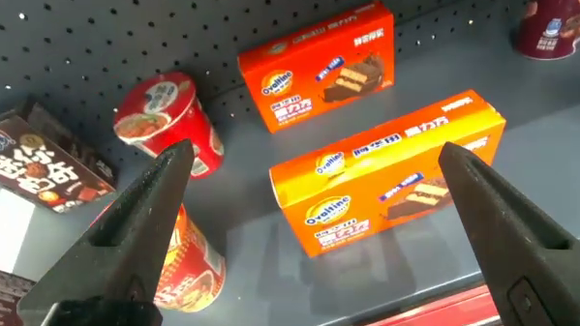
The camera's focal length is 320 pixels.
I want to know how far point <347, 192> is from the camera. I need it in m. 0.241 m.
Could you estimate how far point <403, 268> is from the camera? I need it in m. 0.281 m.
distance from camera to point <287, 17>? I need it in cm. 36.7 cm.
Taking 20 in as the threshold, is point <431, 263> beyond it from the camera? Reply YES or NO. NO.
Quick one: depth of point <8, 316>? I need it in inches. 9.6 in.
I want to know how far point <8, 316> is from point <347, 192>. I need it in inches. 11.0 in.
